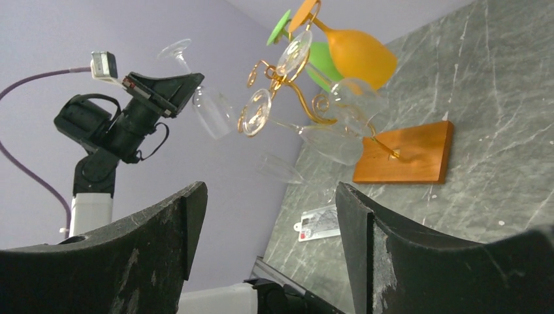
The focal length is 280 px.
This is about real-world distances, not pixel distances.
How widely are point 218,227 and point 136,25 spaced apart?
618 millimetres

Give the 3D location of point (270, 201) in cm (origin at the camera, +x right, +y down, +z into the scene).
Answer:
(-4.0, 15.0, 93.8)

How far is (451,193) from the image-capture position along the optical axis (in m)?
0.479

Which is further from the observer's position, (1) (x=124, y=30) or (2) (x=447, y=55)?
(1) (x=124, y=30)

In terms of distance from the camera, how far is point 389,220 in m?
0.090

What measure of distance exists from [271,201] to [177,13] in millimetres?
640

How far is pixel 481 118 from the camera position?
1.605ft

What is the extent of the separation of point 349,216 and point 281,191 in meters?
0.844

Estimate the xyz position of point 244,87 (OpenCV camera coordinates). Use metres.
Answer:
(-0.121, -0.220, 0.916)

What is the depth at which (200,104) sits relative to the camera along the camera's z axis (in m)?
0.512

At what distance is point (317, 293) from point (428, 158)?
38.0 centimetres

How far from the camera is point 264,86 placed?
3.113 feet

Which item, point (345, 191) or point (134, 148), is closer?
point (345, 191)

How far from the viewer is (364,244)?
0.325 ft

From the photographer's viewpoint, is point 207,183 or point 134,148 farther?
point 207,183

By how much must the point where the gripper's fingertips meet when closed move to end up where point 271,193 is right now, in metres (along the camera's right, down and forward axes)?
(-0.030, 0.106, 0.792)

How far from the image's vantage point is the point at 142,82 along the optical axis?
1.580ft

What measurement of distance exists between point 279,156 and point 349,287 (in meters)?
0.492

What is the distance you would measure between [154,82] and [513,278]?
538mm

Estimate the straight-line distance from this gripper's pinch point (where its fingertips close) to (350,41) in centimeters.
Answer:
36.7

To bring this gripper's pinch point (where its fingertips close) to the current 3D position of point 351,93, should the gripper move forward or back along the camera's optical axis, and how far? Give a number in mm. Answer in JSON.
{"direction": "forward", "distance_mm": 264}

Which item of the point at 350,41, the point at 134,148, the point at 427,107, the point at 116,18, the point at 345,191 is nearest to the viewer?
the point at 345,191

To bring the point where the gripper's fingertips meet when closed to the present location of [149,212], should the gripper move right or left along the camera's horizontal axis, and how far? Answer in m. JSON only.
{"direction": "left", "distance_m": 0.041}

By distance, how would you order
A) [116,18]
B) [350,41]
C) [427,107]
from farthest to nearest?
[116,18] → [427,107] → [350,41]

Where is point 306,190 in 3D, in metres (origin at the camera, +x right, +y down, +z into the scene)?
(0.073, 0.102, 0.844)

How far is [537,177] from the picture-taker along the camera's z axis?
38.9 centimetres

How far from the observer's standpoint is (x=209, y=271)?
2.754 ft
